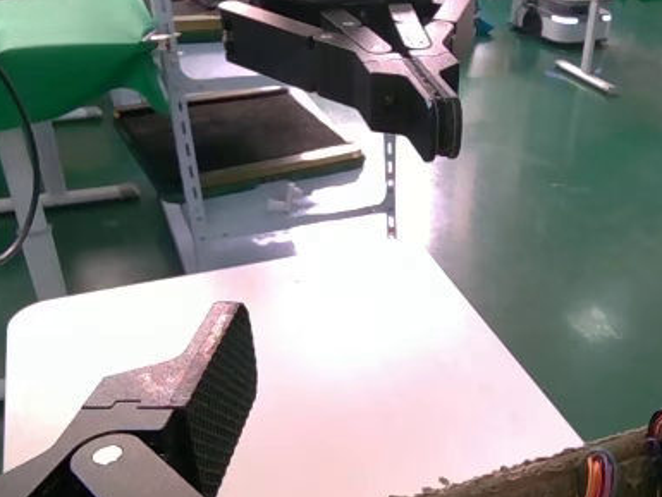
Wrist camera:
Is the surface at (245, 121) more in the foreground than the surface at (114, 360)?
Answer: nope
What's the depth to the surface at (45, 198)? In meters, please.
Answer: 2.52
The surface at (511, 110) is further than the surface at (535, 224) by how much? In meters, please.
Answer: 0.87
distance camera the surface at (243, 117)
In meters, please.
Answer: 1.98
